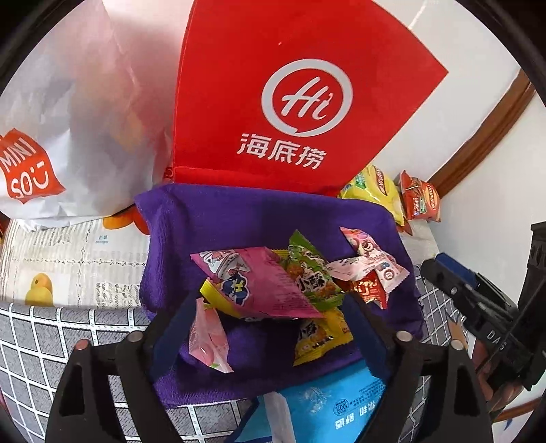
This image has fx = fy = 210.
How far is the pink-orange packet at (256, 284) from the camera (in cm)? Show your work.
Actual span: about 4.8 cm
Edge pixels: (233, 305), (280, 265)
Span in the image = sqrt((280 - 233)^2 + (305 - 265)^2) = 62 px
Distance from the camera = focal length * actual span / span in the image = 210 * 4.8 / 62 = 16.3 cm
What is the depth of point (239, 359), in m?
0.174
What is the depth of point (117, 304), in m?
0.159
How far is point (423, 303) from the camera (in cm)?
29.8
